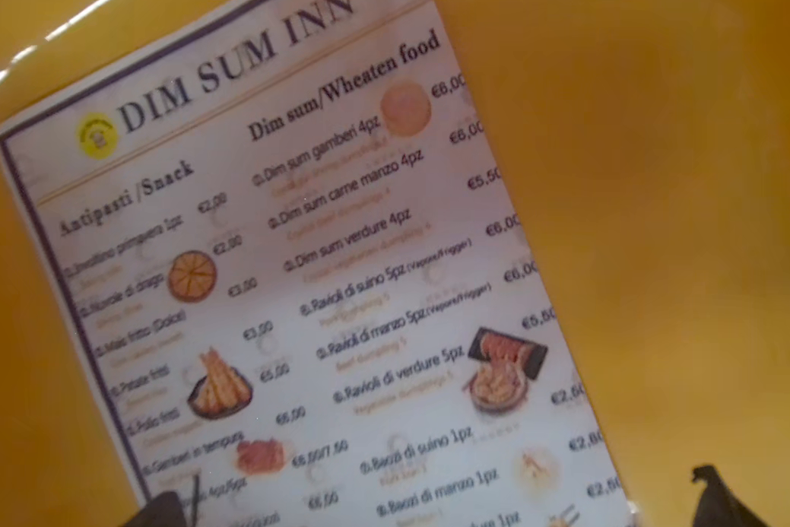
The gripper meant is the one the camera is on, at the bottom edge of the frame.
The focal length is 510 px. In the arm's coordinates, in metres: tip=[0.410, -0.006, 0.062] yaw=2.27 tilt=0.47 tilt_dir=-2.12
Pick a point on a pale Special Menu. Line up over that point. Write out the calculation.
Pale Special Menu: pixel (264, 203)
Going straight down, the gripper lands at: (467, 424)
Offset right in the image ≈ -0.057 m
Offset up in the image ≈ 0.057 m
Image right, in the arm's axes = (cos(yaw), sin(yaw)) = (cos(2.27), sin(2.27)) = (-0.644, 0.765)
Image up, in the arm's axes = (-sin(yaw), cos(yaw)) = (-0.765, -0.644)
Move = offset right × image right + offset up × image up = -0.057 × (-0.644, 0.765) + 0.057 × (-0.765, -0.644) = (-0.007, -0.080) m
Target = tip + move = (0.410, -0.006) + (-0.007, -0.080) = (0.403, -0.086) m
Length of the move = √((-0.007)² + (-0.080)²) = 0.080 m
Lined up before the move (within 0.02 m)? 0.080 ≥ 0.02, so no
